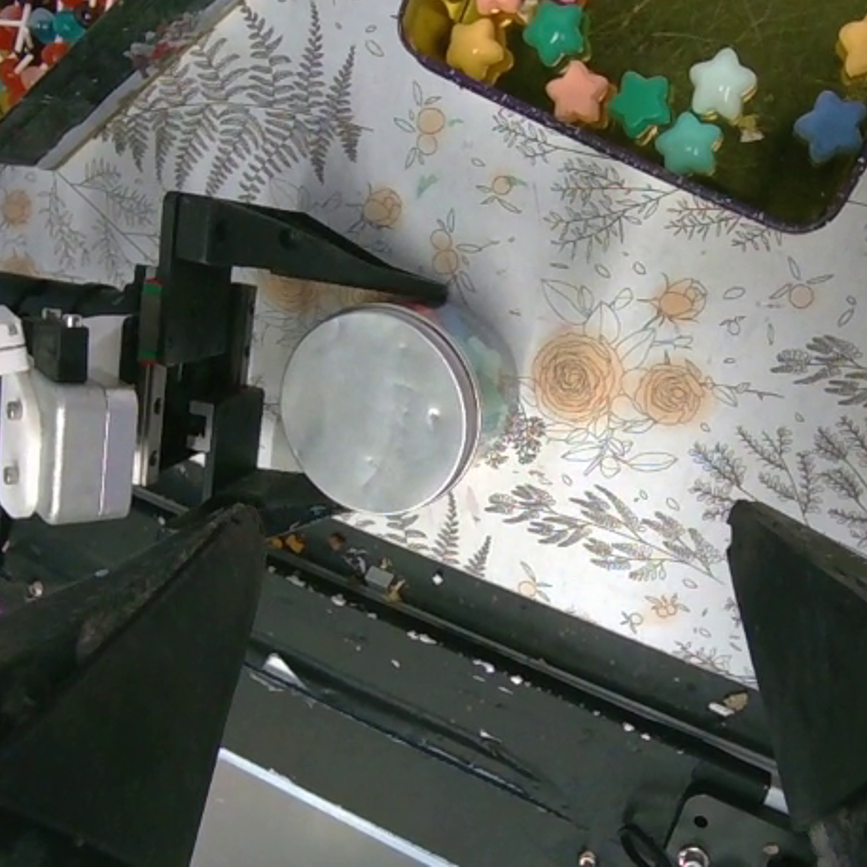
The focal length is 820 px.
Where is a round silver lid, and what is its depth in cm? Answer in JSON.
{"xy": [375, 402], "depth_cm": 32.0}
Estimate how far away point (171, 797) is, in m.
0.11
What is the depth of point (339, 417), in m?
0.33
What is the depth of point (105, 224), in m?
0.42
